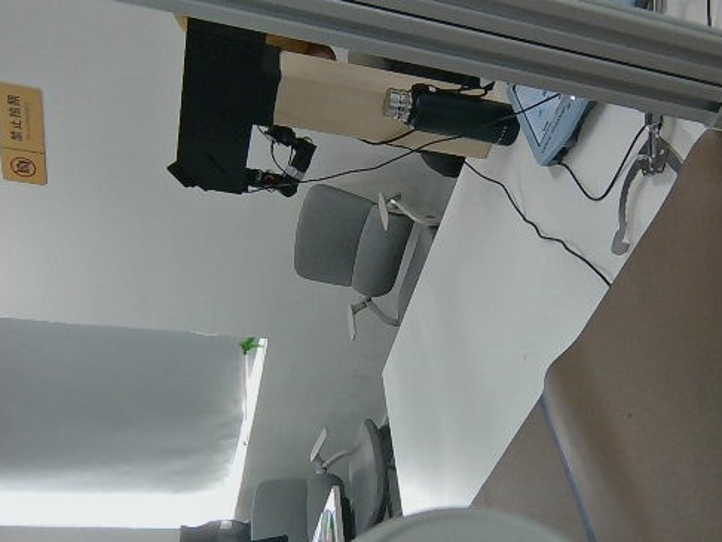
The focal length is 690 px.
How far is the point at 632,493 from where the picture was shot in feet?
1.944

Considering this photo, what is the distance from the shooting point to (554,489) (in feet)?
2.355

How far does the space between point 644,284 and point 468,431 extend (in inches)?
25.97

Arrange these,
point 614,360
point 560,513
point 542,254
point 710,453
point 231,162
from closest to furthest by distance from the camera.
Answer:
point 710,453
point 614,360
point 560,513
point 542,254
point 231,162

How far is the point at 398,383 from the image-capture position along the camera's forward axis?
5.355ft

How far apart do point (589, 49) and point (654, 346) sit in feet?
0.884

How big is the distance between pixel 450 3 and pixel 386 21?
42 millimetres

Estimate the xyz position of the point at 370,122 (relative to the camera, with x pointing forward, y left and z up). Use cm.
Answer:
(119.2, -1.7, 25.7)

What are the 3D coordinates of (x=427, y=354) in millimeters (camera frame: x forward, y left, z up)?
(1468, -142, -179)

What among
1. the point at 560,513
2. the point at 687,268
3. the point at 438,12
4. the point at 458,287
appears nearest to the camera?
the point at 438,12

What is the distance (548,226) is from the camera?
1.004 metres

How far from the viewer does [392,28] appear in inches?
17.20

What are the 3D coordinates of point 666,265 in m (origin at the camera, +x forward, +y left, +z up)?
(0.580, -0.263, 0.005)

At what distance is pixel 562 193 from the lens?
0.979m

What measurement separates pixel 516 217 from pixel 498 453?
384mm

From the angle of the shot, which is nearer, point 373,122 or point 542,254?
point 542,254

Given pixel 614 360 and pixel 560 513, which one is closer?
pixel 614 360

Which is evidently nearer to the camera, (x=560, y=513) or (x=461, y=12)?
(x=461, y=12)

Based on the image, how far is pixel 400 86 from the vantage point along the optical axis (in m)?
1.170

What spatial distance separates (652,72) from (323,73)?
0.754 m

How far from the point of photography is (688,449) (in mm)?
531

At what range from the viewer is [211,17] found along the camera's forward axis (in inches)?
16.62

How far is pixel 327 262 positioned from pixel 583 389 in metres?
2.158
